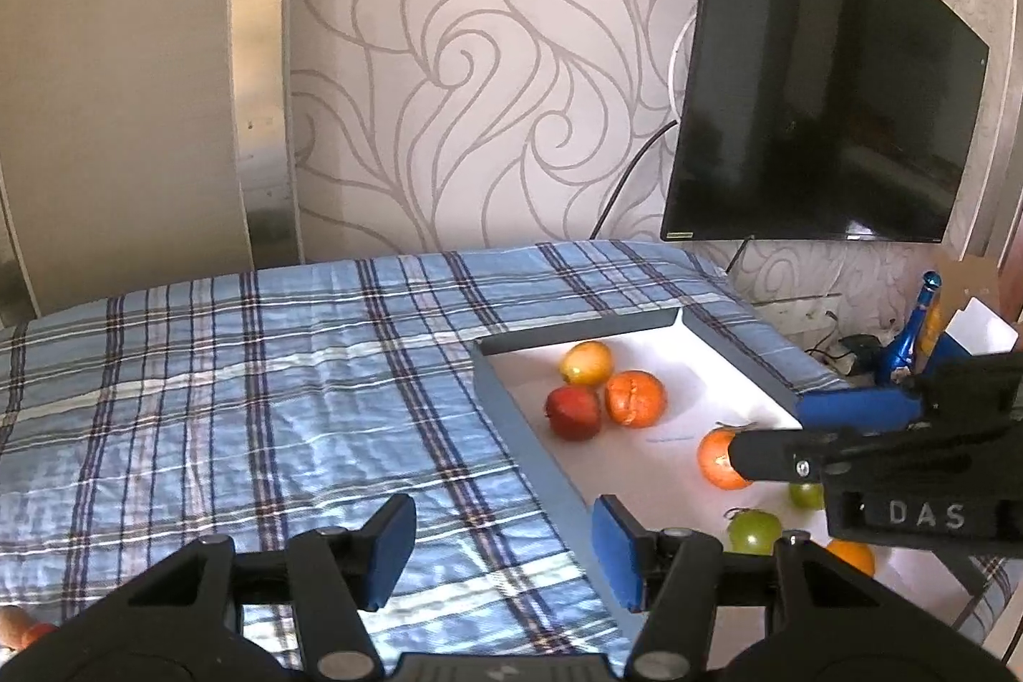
Prompt: What gripper opening do I need for the orange? (Unit: m)
Response: ~0.039m.

Prompt: which is deeper the yellow-red fruit near (587, 362) or the green fruit near (753, 531)
Response: The yellow-red fruit.

Prompt: Looking at the picture, what's the actual width of the red apple? (Unit: m)
Response: ~0.033m.

Prompt: Is the blue bottle nearer to the camera than the dark TV, or the other way round?
Response: The dark TV.

